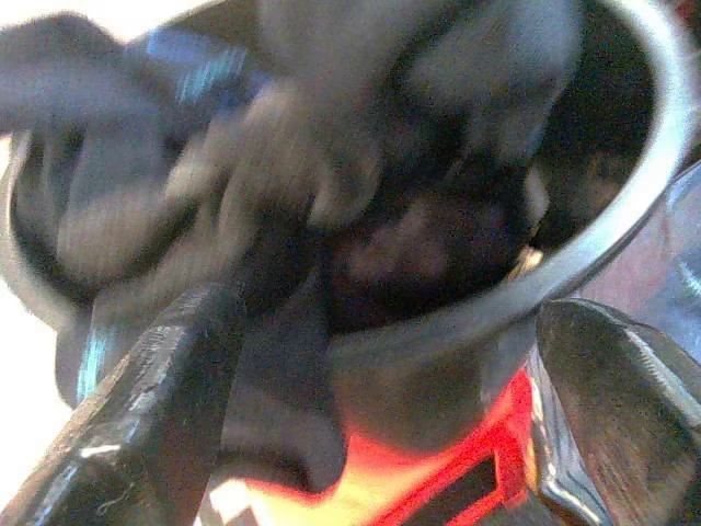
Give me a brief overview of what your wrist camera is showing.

I see a round container with a pale grey rim, with dark, soft-looking cloth bunched in it and hanging over its edge. My two dark gripper fingers reach in from the lower corners, and something bright red is visible below the container. The picture is quite blurred, and the left side is washed out by bright light.

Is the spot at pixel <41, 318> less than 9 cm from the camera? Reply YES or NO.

NO

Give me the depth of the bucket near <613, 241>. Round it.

Around 13 cm

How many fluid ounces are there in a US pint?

16 US fluid ounces

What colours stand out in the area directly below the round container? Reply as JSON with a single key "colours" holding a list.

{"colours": ["red", "orange"]}

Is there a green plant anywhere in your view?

No, I can't see a green plant.

